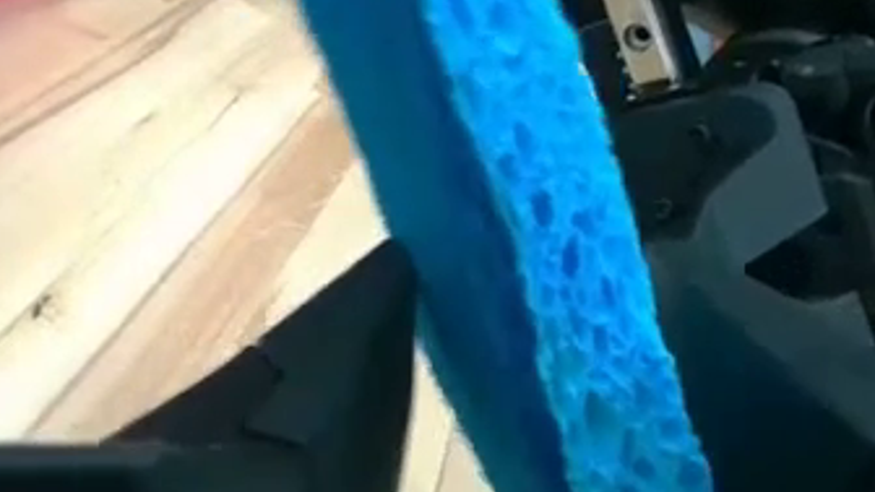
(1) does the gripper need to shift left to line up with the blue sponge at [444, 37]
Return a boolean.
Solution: true
